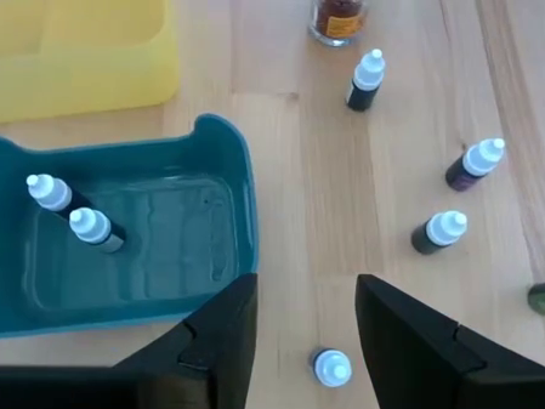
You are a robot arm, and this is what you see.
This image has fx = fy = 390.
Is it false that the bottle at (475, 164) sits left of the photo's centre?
yes

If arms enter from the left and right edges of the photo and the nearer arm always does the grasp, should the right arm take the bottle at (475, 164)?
yes

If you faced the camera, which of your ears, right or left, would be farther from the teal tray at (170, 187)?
left

